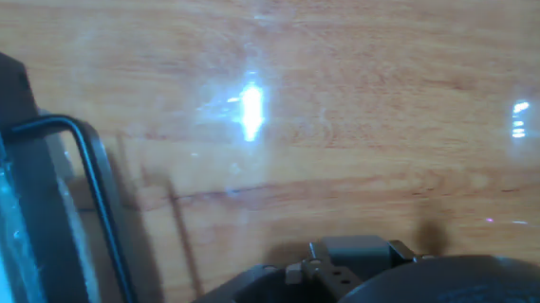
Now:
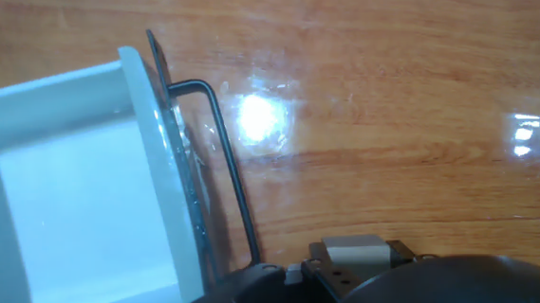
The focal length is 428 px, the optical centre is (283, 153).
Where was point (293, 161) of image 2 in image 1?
[249, 196]
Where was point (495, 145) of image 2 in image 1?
[506, 171]
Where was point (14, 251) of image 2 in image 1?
out of view
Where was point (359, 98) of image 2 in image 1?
[332, 115]
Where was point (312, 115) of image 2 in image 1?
[273, 136]
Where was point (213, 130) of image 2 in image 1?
[145, 157]
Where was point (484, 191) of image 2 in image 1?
[491, 231]
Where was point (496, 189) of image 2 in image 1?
[507, 228]
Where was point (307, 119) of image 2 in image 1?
[267, 142]
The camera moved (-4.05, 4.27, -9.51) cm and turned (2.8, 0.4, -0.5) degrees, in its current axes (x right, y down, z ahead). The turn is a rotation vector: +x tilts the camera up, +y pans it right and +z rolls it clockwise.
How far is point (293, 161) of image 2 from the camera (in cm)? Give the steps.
Same point in image 1: (249, 196)
Lens distortion: small
Without the rotation = (249, 196) rotated by (-2.8, -0.4, 0.5) degrees = (245, 217)
Shift in y = 217 - 161 = 56 px
Pixels from centre = 217 - 153 = 64 px
Depth = (focal length * move down - pixels from centre * move ahead) / shift = (428 * 4.27 - 64 * (-9.51)) / 56 = (1827.56 - (-608.64)) / 56 = 2436.2 / 56 = 43.5 cm
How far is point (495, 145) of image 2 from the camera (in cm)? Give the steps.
Same point in image 1: (506, 171)
Lens distortion: small
Without the rotation = (506, 171) rotated by (-2.8, -0.4, 0.5) degrees = (503, 194)
Shift in y = 194 - 145 = 49 px
Pixels from centre = 194 - 153 = 41 px
Depth = (focal length * move down - pixels from centre * move ahead) / shift = (428 * 4.27 - 41 * (-9.51)) / 49 = (1827.56 - (-389.91)) / 49 = 2217.47 / 49 = 45.3 cm
